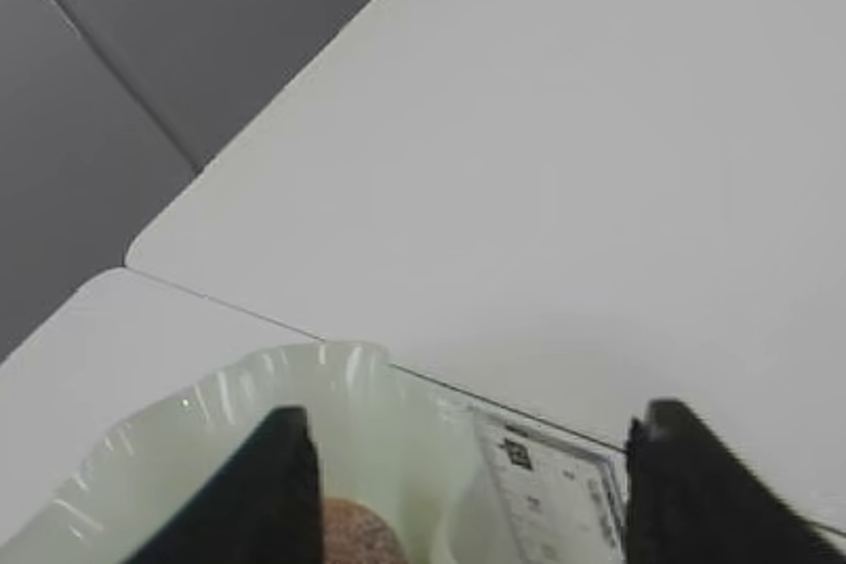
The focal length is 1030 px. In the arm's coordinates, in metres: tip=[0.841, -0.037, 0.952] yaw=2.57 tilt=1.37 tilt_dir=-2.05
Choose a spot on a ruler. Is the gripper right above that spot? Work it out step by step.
Ruler: at (562, 535)
Going straight down, the gripper lands: below the picture
Error right in the picture ≈ -0.007 m
Error up in the picture ≈ 0.020 m
Picture right, in the arm's axes = (cos(yaw), sin(yaw)) = (cos(2.57), sin(2.57)) = (-0.841, 0.541)
Picture up, in the arm's axes = (-sin(yaw), cos(yaw)) = (-0.541, -0.841)
Move = error right × picture right + error up × picture up = -0.007 × (-0.841, 0.541) + 0.020 × (-0.541, -0.841) = (-0.005, -0.021) m
Goal = tip + move = (0.841, -0.037) + (-0.005, -0.021) = (0.836, -0.058) m
Distance to move = √((-0.005)² + (-0.021)²) = 0.022 m
Lined up (within 0.02 m)? 0.022 ≥ 0.02, so no
